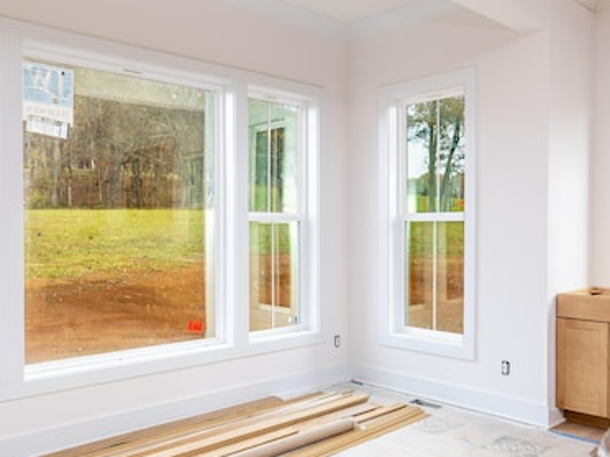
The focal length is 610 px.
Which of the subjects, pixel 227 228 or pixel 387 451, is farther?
pixel 227 228

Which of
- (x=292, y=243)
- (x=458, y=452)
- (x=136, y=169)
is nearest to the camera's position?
(x=458, y=452)

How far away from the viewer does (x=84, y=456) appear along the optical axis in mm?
3323

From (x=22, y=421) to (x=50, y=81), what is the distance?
1939mm

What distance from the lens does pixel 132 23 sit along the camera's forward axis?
150 inches

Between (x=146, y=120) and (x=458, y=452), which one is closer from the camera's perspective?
(x=458, y=452)

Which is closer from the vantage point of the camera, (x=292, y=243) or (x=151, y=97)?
(x=151, y=97)

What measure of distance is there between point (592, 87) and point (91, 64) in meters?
3.40

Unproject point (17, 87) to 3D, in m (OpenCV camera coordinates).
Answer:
(-1.56, -0.76, 3.39)

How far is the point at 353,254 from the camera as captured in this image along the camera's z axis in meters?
5.12

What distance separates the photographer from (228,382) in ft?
14.0

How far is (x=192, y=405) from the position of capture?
4048 mm

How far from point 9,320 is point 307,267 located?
7.58 feet

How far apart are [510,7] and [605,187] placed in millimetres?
1540

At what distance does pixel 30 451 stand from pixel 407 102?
11.7 ft

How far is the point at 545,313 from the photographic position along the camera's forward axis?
3894 mm

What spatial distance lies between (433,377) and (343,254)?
1265 mm

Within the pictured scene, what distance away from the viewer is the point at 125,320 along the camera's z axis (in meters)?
3.97

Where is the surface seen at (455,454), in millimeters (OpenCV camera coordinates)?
(858, 1293, 3404)

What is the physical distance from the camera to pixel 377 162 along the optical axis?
492 cm

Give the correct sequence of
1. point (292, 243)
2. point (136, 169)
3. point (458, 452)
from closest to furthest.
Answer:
point (458, 452)
point (136, 169)
point (292, 243)

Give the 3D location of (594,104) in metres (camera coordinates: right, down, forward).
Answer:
(2.08, -0.89, 4.33)

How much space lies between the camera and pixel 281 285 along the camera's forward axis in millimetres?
4825
